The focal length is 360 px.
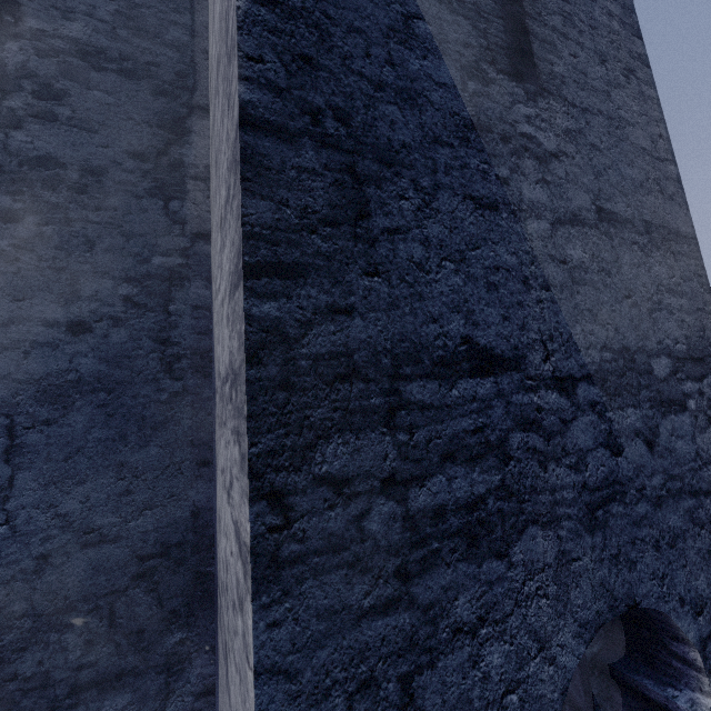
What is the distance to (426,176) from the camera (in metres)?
1.71

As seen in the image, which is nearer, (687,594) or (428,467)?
(428,467)

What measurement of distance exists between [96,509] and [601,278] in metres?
4.10

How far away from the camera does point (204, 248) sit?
3.70m

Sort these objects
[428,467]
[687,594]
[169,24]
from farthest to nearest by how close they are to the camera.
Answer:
[169,24] > [687,594] > [428,467]

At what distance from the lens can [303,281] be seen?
1346mm

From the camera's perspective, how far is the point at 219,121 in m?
2.42

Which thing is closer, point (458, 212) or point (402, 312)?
point (402, 312)

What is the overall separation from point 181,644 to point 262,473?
2.97 metres

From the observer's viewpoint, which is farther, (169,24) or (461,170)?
(169,24)

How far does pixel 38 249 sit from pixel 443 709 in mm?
4236

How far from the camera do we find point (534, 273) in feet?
6.22

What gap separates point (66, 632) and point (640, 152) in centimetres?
566

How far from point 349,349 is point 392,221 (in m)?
0.63

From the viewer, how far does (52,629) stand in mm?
2697

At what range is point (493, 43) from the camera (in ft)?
7.04

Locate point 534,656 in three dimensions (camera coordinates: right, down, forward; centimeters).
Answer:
(73, 122, 145)

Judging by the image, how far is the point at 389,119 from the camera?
5.52 feet

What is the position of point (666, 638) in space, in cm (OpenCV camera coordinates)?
(173, 158, 198)

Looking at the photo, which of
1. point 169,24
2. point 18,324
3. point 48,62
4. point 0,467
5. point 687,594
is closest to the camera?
point 687,594

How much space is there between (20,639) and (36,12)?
5.57 m

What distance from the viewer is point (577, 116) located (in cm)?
238

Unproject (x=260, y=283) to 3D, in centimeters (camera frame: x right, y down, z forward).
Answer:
(-34, -26, 128)
